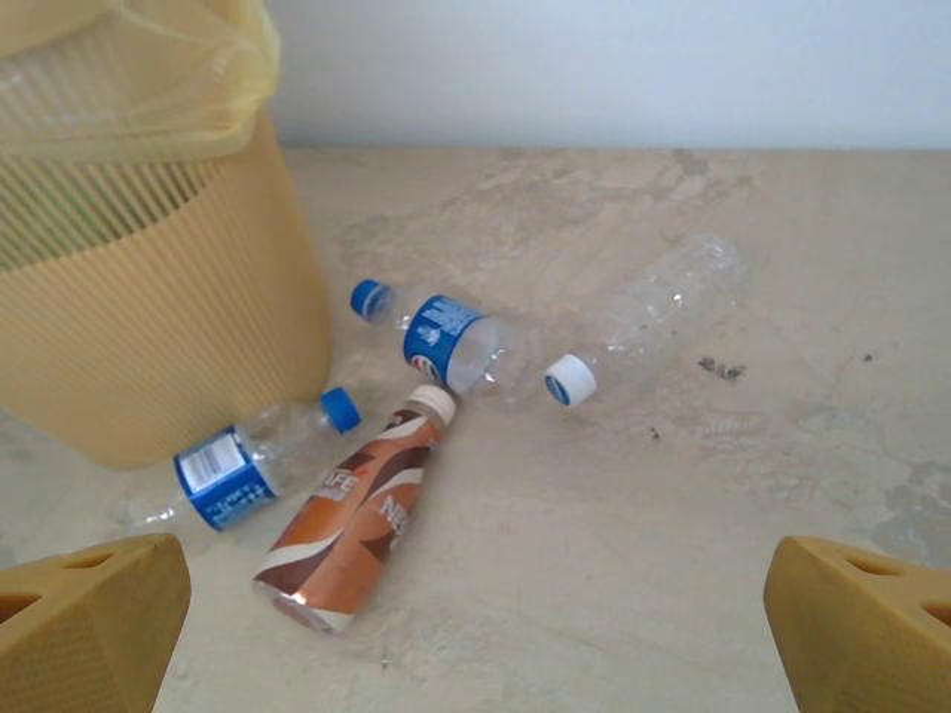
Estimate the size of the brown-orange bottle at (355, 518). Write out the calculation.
True span ~ 16.4 cm
Opposite edges: (291, 615), (442, 389)
Apparent span = sqrt((442 - 291)**2 + (615 - 389)**2) = 272 px
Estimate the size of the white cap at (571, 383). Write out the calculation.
True span ~ 3.0 cm
Opposite edges: (556, 363), (584, 400)
Apparent span = sqrt((584 - 556)**2 + (400 - 363)**2) = 46 px
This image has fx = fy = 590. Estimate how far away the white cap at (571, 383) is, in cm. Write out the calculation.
Depth = focal length * true span / apparent span = 590 * 3.0 / 46 = 38.5 cm
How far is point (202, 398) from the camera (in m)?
0.37
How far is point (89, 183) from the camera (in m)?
0.24
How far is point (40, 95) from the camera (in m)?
0.21
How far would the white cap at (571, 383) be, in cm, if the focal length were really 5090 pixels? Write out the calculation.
Depth = focal length * true span / apparent span = 5090 * 3.0 / 46 = 332.0 cm
